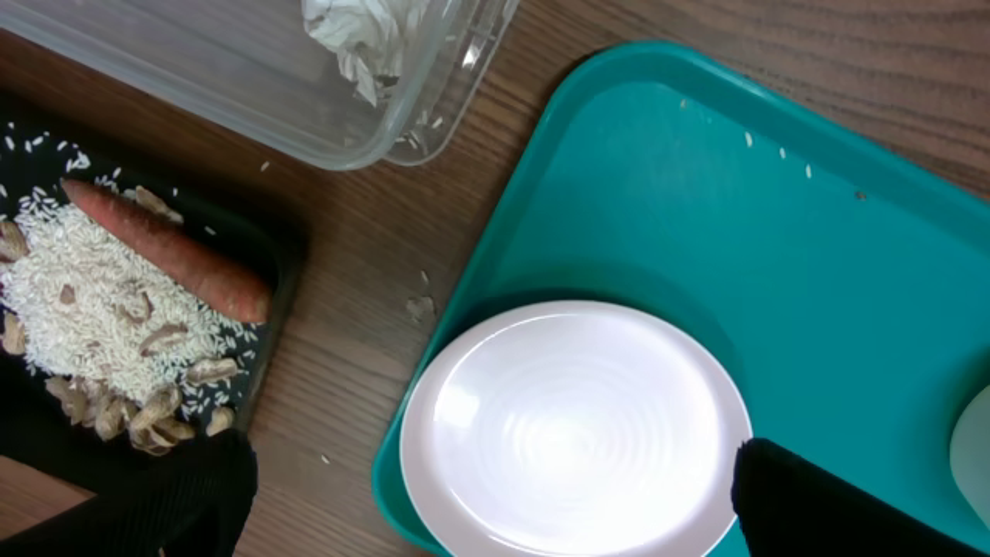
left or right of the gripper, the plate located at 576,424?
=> right
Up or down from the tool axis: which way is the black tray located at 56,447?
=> down
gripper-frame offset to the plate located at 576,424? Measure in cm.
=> right 4.6 / down 12.6 / forward 14.9
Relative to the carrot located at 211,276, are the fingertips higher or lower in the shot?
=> lower
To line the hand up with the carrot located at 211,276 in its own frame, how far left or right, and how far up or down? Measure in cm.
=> left 14.1 / down 3.5
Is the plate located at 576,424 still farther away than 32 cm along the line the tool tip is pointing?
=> no
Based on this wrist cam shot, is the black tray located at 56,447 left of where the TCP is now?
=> yes
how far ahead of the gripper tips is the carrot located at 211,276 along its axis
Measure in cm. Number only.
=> 15.2
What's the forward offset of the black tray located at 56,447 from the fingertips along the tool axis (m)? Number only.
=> 0.154
